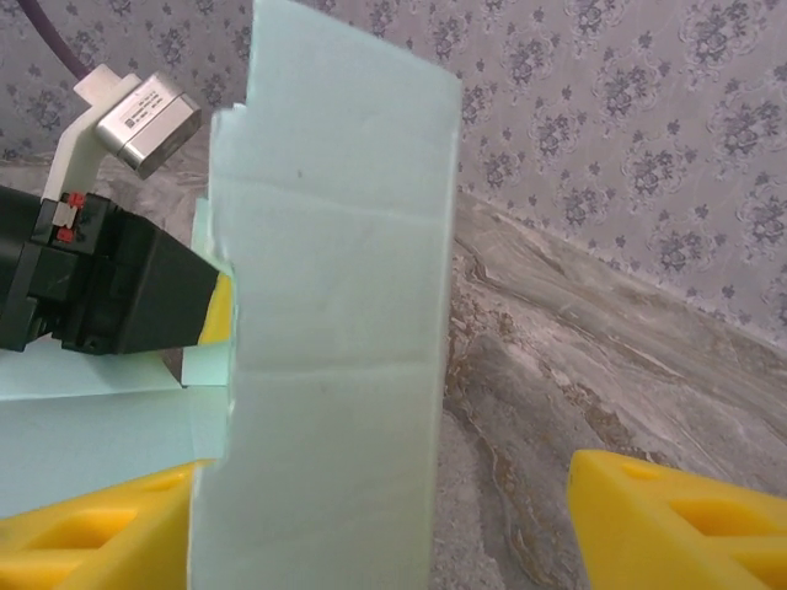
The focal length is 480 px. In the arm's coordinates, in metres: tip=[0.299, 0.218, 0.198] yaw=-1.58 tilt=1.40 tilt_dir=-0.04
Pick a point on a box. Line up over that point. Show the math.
Box: pixel (332, 307)
Going straight down, the gripper lands at: (400, 477)
Offset right in the picture ≈ -0.015 m
Offset up in the picture ≈ -0.004 m
Picture right, in the arm's axes = (cos(yaw), sin(yaw)) = (cos(-1.58), sin(-1.58)) = (-0.009, -1.000)
Picture up, in the arm's axes = (-sin(yaw), cos(yaw)) = (1.000, -0.009)
Move = offset right * picture right + offset up * picture up = -0.015 * (-0.009, -1.000) + (-0.004) * (1.000, -0.009) = (-0.004, 0.015) m
Target = tip + move = (0.299, 0.218) + (-0.004, 0.015) = (0.295, 0.233) m
Distance to move = sqrt((-0.004)^2 + 0.015^2) = 0.016 m
Lined up to begin with (within 0.02 m)? 0.016 < 0.02, so yes
